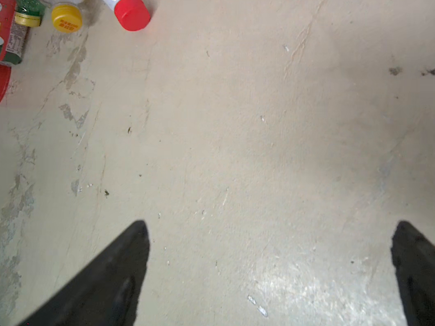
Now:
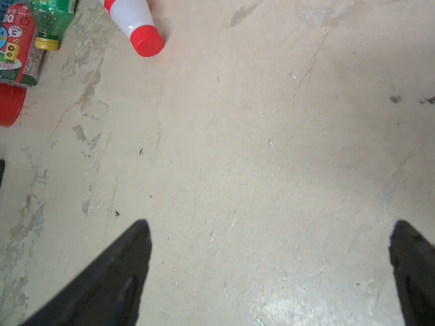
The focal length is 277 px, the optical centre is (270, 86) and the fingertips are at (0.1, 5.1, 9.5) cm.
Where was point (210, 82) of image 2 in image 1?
[199, 57]
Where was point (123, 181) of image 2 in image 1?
[112, 160]
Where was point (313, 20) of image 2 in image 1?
out of view
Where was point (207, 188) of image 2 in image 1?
[197, 167]
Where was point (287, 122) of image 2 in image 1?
[280, 97]
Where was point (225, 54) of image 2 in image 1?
[215, 27]
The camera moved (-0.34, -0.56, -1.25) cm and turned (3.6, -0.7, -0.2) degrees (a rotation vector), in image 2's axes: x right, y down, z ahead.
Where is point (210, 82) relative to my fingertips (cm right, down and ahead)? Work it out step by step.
Same point in image 1: (199, 57)
Lens distortion: small
With the camera's turn undone = (199, 57) rotated by (-3.6, 0.7, 0.2) degrees = (203, 74)
Parallax in y = 74 − 82 = -8 px, too small to triangulate
Depth ≈ 26.9 cm
Right of the camera = (x − centre x) × depth ÷ focal length = (210 − 270) × 26.9 ÷ 277 = -5.8 cm
Down from the camera = (y − centre y) × depth ÷ focal length = (82 − 86) × 26.9 ÷ 277 = -0.4 cm
Offset = (right, down, depth) − fingertips = (-5.8, -0.4, 26.9) − (0.1, 5.1, 9.5) = (-5.9, -5.5, 17.4) cm
Would the fingertips close on that exact spot? no
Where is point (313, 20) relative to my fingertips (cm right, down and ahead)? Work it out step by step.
Same point in image 1: out of view, so can't triangulate
Depth ≈ 22.4 cm
Right of the camera ≈ 3.5 cm
Down from the camera ≈ -5.0 cm
Offset = (right, down, depth) − fingertips = (3.5, -5.0, 22.4) − (0.1, 5.1, 9.5) = (3.4, -10.1, 12.9) cm
Would the fingertips close on that exact spot? no
